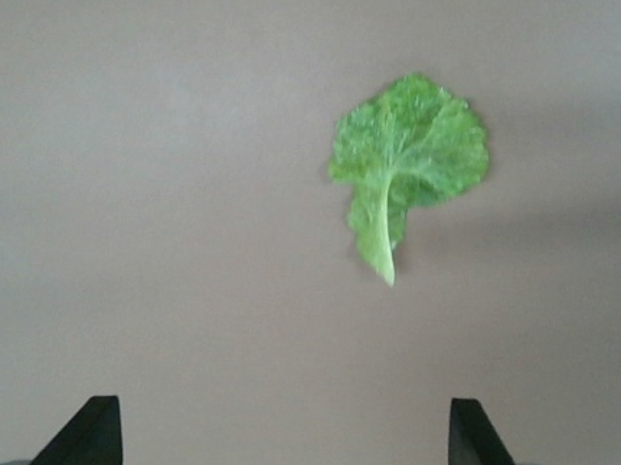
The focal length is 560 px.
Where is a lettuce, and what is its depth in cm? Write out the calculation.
Position in the image: (409, 147)
Endpoints: (348, 223), (455, 98)
Size in pixels = √((455 − 348)² + (223 − 98)²) = 165 px
True size ≈ 13.8 cm
Depth = focal length × true size / size in pixels = 560 × 13.8 / 165 = 46.8 cm
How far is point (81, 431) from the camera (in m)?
0.13
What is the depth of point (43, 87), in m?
0.51
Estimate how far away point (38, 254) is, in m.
0.54
